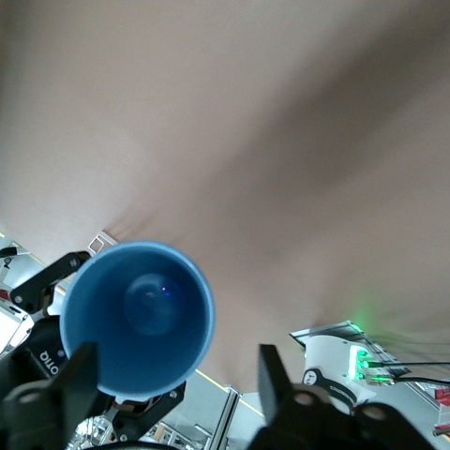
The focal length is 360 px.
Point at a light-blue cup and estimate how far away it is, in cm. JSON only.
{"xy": [139, 300], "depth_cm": 22.5}
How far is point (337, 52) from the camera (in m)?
0.453
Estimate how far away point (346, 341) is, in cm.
86.2
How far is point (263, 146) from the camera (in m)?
0.594
